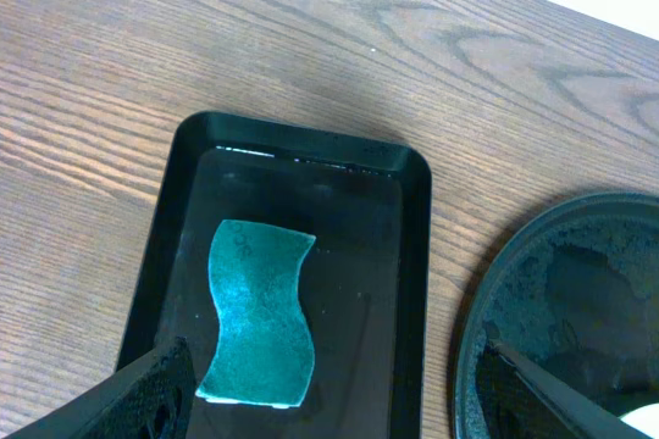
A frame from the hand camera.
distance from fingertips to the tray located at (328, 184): 23.6 cm.
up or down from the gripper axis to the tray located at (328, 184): Down.
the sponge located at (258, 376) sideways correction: Left: 4.8 cm.
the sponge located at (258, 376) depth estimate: 24.7 cm.
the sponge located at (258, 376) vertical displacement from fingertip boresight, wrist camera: Down: 12.4 cm.
